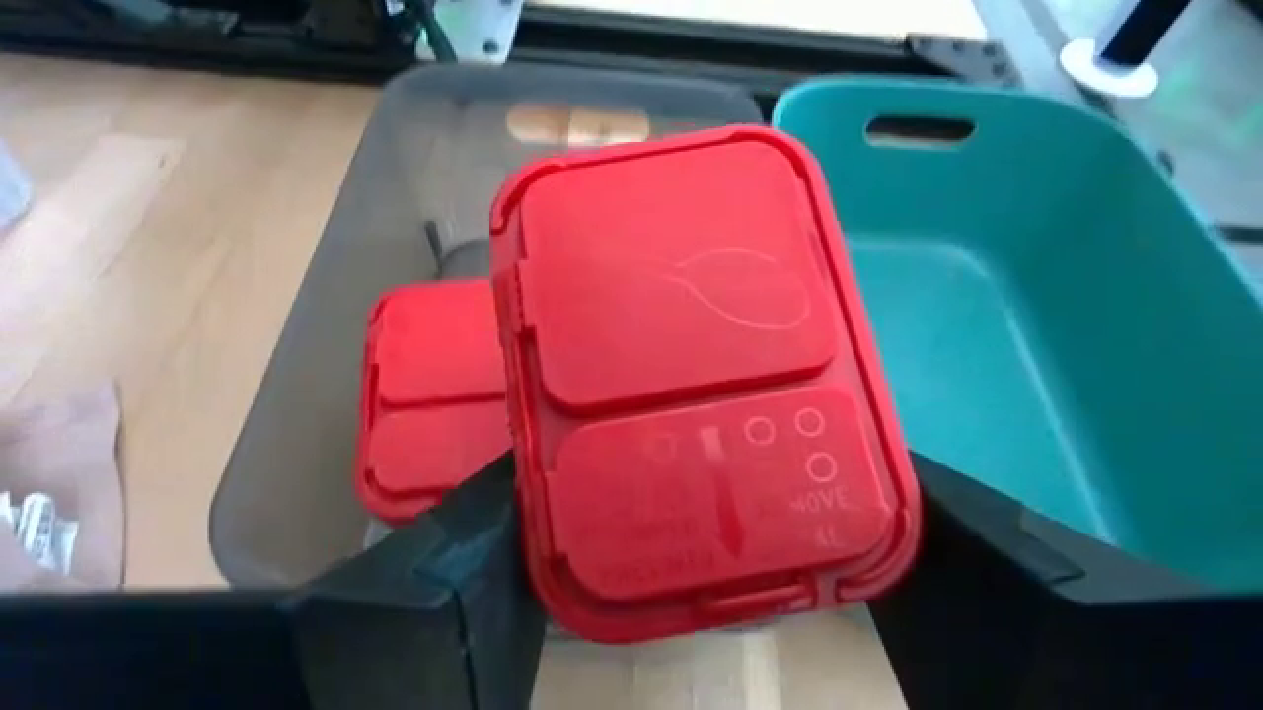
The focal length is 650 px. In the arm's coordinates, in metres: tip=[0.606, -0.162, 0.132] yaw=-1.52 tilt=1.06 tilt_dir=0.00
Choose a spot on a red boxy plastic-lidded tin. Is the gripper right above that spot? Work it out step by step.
Red boxy plastic-lidded tin: pixel (703, 375)
Spot straight below the gripper: (691, 465)
Offset right in the picture ≈ -0.005 m
Offset up in the picture ≈ -0.008 m (measured parallel to the ground, though from here the point appears above the landing spot)
Picture right, in the arm's axes = (cos(yaw), sin(yaw)) = (cos(-1.52), sin(-1.52)) = (0.051, -0.999)
Picture up, in the arm's axes = (-sin(yaw), cos(yaw)) = (0.999, 0.051)
Move = offset right × picture right + offset up × picture up = -0.005 × (0.051, -0.999) + (-0.008) × (0.999, 0.051) = (-0.008, 0.005) m
Target = tip + move = (0.606, -0.162) + (-0.008, 0.005) = (0.598, -0.157) m
Length of the move = √((-0.008)² + 0.005²) = 0.009 m
Lined up (within 0.02 m)? 0.009 < 0.02, so yes
